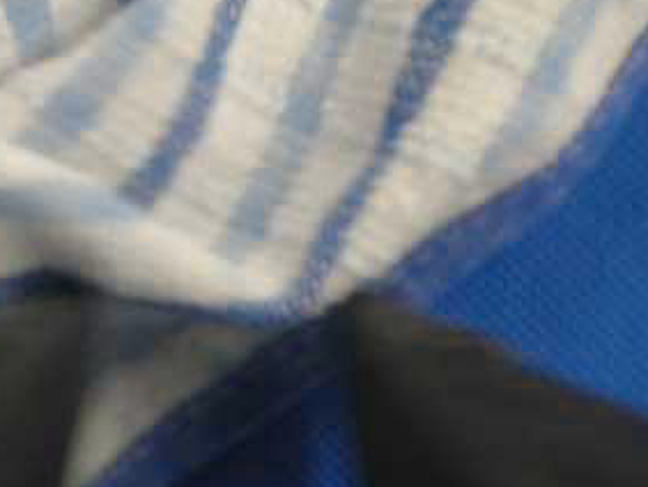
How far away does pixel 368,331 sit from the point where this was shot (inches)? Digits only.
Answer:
5.2
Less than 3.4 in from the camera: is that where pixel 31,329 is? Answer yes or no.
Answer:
no
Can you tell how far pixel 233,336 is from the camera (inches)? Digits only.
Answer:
5.9
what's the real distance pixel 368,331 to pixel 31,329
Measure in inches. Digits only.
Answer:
1.2
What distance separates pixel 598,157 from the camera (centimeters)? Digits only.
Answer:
17.7
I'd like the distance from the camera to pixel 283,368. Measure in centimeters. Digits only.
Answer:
15.2
